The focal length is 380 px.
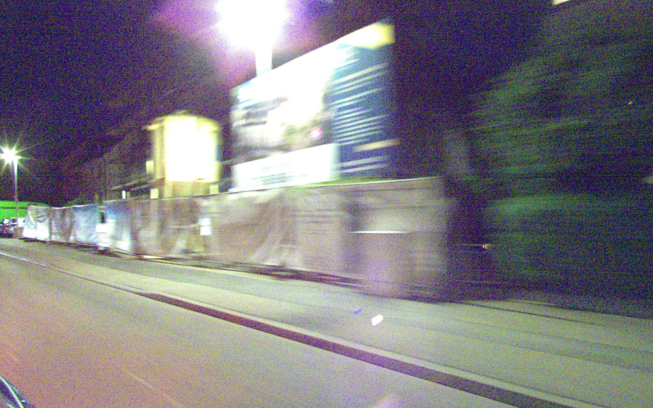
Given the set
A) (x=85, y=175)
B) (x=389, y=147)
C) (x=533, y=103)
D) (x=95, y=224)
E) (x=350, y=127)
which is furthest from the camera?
(x=85, y=175)

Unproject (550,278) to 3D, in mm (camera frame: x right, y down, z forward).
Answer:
(3306, 1072, 5679)

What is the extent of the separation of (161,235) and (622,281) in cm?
1096

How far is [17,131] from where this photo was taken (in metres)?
42.9

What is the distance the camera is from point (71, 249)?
16.8 meters

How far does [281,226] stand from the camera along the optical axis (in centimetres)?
848

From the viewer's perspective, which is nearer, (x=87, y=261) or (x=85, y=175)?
(x=87, y=261)

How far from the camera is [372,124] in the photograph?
7636mm

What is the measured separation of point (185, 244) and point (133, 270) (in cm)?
150

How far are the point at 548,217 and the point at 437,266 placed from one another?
1.73 m

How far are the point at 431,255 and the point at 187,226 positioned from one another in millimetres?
7142

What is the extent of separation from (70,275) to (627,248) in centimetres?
1201

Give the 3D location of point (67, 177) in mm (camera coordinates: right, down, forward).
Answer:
(-33826, -3337, 49220)

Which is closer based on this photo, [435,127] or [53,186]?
[435,127]

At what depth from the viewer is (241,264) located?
936cm

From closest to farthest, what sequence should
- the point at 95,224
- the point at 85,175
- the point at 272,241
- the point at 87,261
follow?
the point at 272,241, the point at 87,261, the point at 95,224, the point at 85,175

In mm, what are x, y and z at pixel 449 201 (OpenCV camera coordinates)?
(2214, -39, 6901)

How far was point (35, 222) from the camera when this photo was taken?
22887 millimetres

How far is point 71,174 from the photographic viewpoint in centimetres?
4951

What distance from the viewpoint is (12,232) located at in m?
29.1

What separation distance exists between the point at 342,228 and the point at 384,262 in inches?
52.8

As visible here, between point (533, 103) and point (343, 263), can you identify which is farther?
point (343, 263)

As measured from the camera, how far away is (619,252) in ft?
16.8
